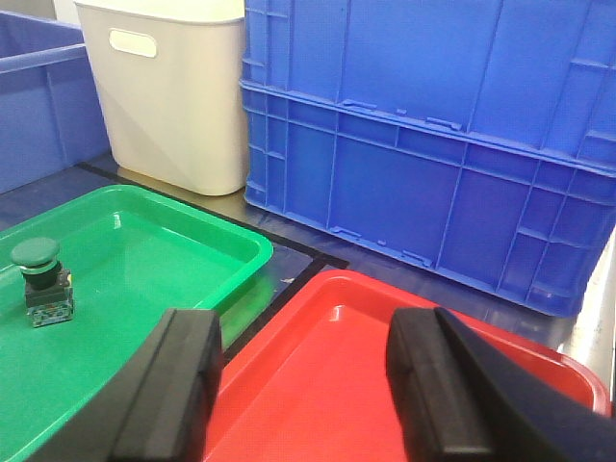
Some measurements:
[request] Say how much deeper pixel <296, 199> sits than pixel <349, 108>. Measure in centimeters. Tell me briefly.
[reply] From the camera, pixel <296, 199> is more distant than pixel <349, 108> by 9.9 cm.
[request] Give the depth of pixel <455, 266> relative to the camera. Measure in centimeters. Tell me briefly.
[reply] Pixel <455, 266> is at a depth of 52.1 cm.
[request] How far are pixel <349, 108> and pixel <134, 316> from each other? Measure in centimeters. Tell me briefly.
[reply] The 3D distance between pixel <349, 108> and pixel <134, 316> comes to 30.0 cm.
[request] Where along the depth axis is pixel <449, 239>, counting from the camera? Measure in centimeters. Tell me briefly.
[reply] Looking through the camera, pixel <449, 239> is about 51.0 cm away.
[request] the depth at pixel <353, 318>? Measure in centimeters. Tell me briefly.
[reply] The estimated depth of pixel <353, 318> from the camera is 46.5 cm.
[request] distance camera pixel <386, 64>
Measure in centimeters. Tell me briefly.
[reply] The distance between the lens and pixel <386, 64> is 46.7 cm.
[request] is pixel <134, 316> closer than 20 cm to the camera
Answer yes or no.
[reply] No
